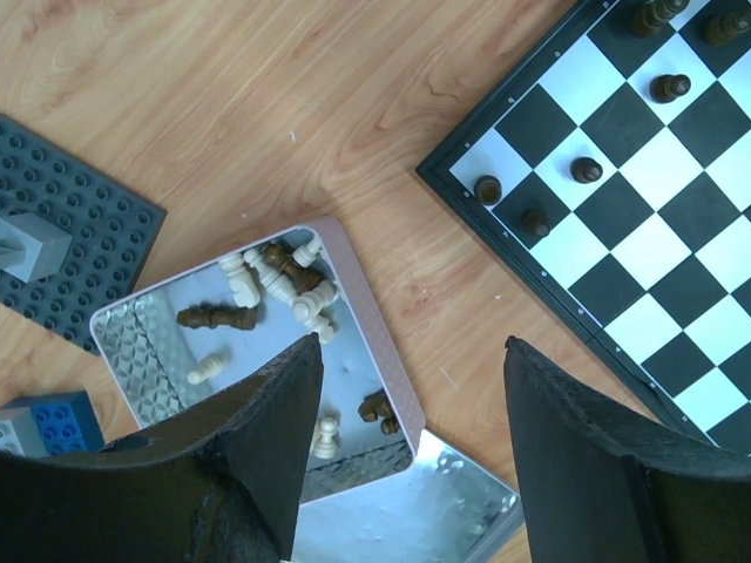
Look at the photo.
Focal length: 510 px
fingertip-to-silver tin @ (371, 317) lateral offset (mm; use signs: + is right) ... -29
the blue brick @ (59, 422) offset left or right of the gripper (mm; positive means right) ... -274
the dark grey studded plate @ (87, 270) left/right from fingers (mm; count right as positive) ... -235
